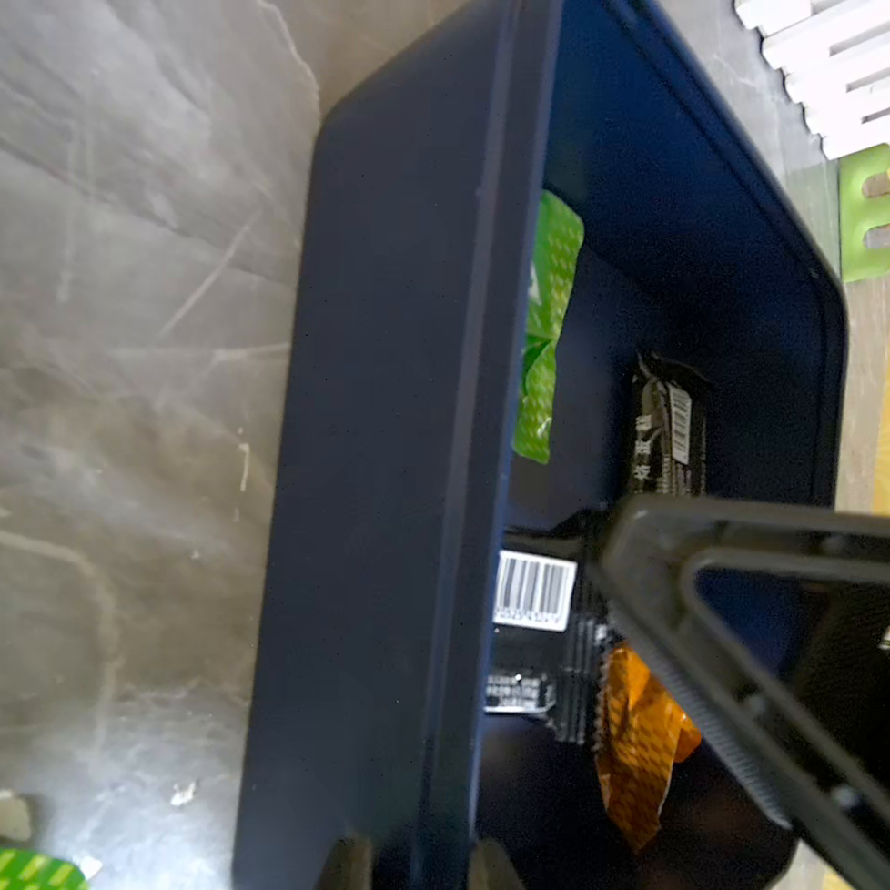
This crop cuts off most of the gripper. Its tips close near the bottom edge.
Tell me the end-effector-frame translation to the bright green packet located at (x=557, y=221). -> right 0.044 m, up 0.083 m and forward 0.133 m
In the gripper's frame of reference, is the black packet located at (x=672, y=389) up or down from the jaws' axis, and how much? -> up 0.031 m
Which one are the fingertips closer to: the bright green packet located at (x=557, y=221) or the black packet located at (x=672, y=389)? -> the bright green packet
